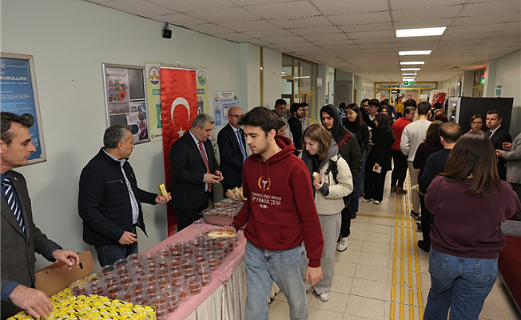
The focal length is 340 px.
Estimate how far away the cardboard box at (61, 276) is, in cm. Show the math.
Edge pixels: (36, 288), (93, 258)
True size ~ 40.0 cm
Size in pixels = sqrt((93 - 36)**2 + (288 - 258)**2) = 64 px
Distance = focal length * true size / size in pixels = 340 * 40.0 / 64 = 212.5 cm
